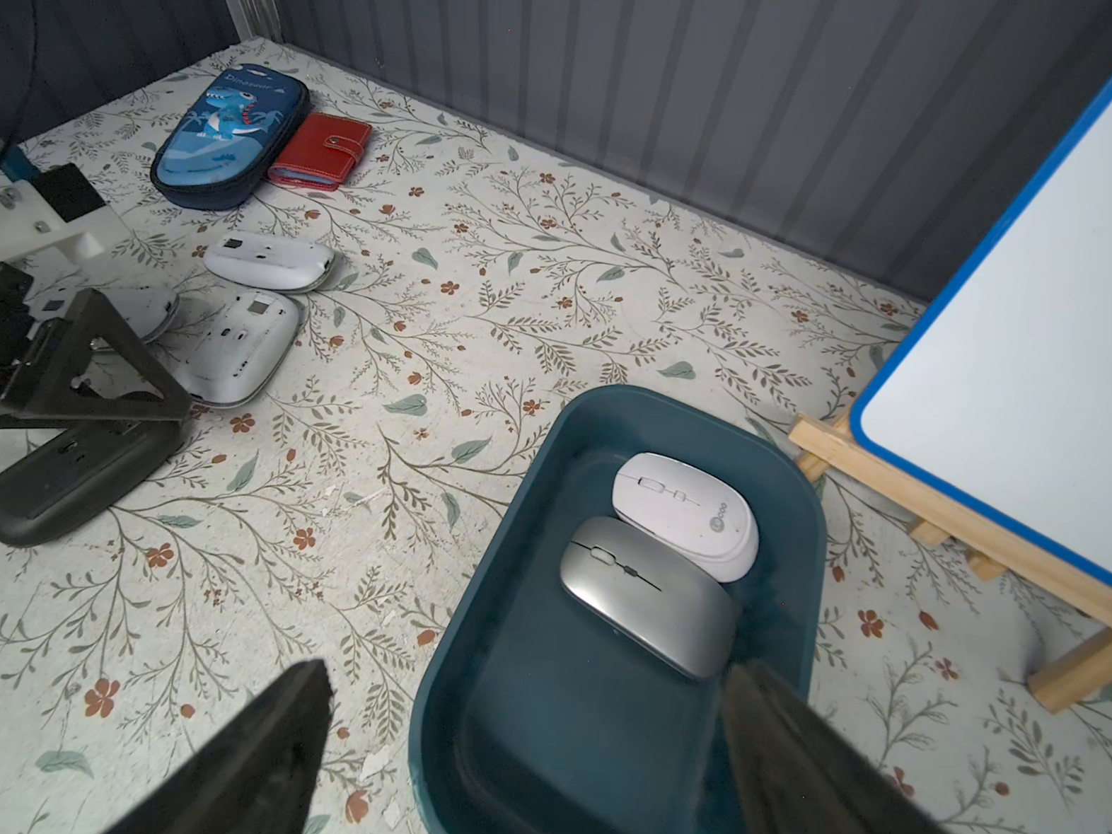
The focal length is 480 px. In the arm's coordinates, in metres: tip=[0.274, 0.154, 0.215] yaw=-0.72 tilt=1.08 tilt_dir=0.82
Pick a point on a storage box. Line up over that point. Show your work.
Storage box: at (537, 734)
Where the gripper would land: (511, 746)
Error right in the picture ~ 0.014 m
Error up in the picture ~ 0.005 m
Picture right, in the arm's axes = (cos(yaw), sin(yaw)) = (cos(-0.72), sin(-0.72)) = (0.752, -0.659)
Picture up, in the arm's axes = (-sin(yaw), cos(yaw)) = (0.659, 0.752)
Move = error right * picture right + error up * picture up = 0.014 * (0.752, -0.659) + 0.005 * (0.659, 0.752) = (0.014, -0.005) m
Goal = tip + move = (0.274, 0.154) + (0.014, -0.005) = (0.288, 0.149) m
Length of the move = sqrt(0.014**2 + (-0.005)**2) = 0.015 m
Lined up already (within 0.02 m)? 0.015 < 0.02, so yes
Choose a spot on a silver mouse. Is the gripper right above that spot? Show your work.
Silver mouse: at (646, 595)
Where the gripper would land: (511, 746)
Error right in the picture ~ 0.076 m
Error up in the picture ~ 0.069 m
Picture right, in the arm's axes = (cos(yaw), sin(yaw)) = (cos(-0.72), sin(-0.72)) = (0.752, -0.659)
Picture up, in the arm's axes = (-sin(yaw), cos(yaw)) = (0.659, 0.752)
Move = error right * picture right + error up * picture up = 0.076 * (0.752, -0.659) + 0.069 * (0.659, 0.752) = (0.103, 0.002) m
Goal = tip + move = (0.274, 0.154) + (0.103, 0.002) = (0.377, 0.156) m
Length of the move = sqrt(0.103**2 + 0.002**2) = 0.103 m
Lined up (within 0.02 m)? 0.103 >= 0.02, so no
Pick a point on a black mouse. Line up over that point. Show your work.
Black mouse: at (73, 478)
Where the gripper would land: (511, 746)
Error right in the picture ~ -0.285 m
Error up in the picture ~ 0.131 m
Picture right, in the arm's axes = (cos(yaw), sin(yaw)) = (cos(-0.72), sin(-0.72)) = (0.752, -0.659)
Picture up, in the arm's axes = (-sin(yaw), cos(yaw)) = (0.659, 0.752)
Move = error right * picture right + error up * picture up = -0.285 * (0.752, -0.659) + 0.131 * (0.659, 0.752) = (-0.128, 0.286) m
Goal = tip + move = (0.274, 0.154) + (-0.128, 0.286) = (0.146, 0.440) m
Length of the move = sqrt((-0.128)**2 + 0.286**2) = 0.313 m
Lined up already (within 0.02 m)? 0.313 >= 0.02, so no
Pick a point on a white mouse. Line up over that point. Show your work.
White mouse: at (683, 515)
Where the gripper would land: (511, 746)
Error right in the picture ~ 0.104 m
Error up in the picture ~ 0.114 m
Picture right, in the arm's axes = (cos(yaw), sin(yaw)) = (cos(-0.72), sin(-0.72)) = (0.752, -0.659)
Picture up, in the arm's axes = (-sin(yaw), cos(yaw)) = (0.659, 0.752)
Move = error right * picture right + error up * picture up = 0.104 * (0.752, -0.659) + 0.114 * (0.659, 0.752) = (0.153, 0.017) m
Goal = tip + move = (0.274, 0.154) + (0.153, 0.017) = (0.427, 0.171) m
Length of the move = sqrt(0.153**2 + 0.017**2) = 0.154 m
Lined up already (within 0.02 m)? 0.154 >= 0.02, so no
